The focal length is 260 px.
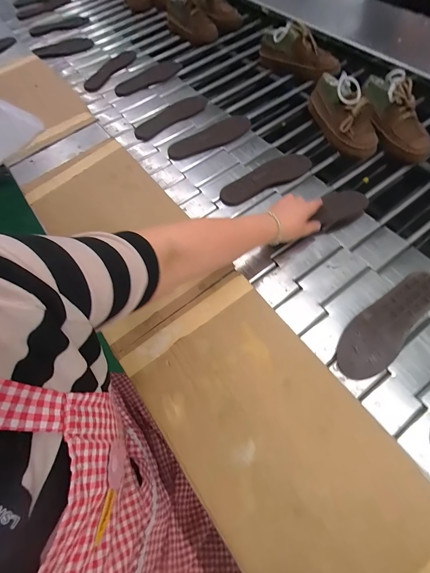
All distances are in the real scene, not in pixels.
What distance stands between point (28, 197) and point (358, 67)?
964 millimetres

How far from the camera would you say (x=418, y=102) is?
671 millimetres

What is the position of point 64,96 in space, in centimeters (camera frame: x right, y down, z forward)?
(-48.1, -60.9, 84.5)

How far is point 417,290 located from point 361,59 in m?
0.764

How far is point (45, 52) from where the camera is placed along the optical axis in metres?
0.952

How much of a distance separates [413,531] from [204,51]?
1228 mm

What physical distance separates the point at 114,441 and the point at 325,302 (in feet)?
1.280

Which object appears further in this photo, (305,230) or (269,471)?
(305,230)

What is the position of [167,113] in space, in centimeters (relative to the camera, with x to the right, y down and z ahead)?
(-13.3, -48.2, 73.6)

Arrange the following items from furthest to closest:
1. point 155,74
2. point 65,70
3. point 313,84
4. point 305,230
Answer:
point 65,70, point 155,74, point 313,84, point 305,230

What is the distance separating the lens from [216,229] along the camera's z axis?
0.373m

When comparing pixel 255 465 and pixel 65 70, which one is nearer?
pixel 255 465

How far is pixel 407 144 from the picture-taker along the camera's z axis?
591mm

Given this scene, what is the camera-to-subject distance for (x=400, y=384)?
40.9cm

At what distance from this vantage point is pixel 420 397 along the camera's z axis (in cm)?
40.1

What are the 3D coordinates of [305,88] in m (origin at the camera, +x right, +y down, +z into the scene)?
(0.250, -0.549, 0.731)

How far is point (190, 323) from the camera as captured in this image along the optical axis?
43.5 centimetres

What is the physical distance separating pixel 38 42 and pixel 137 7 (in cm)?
41.6

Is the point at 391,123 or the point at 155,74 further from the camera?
the point at 155,74

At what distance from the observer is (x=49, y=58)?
38.04 inches

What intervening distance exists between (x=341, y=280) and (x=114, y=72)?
3.193 feet

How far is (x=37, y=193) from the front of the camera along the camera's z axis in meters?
0.592

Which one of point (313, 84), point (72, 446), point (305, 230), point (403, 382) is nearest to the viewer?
point (72, 446)
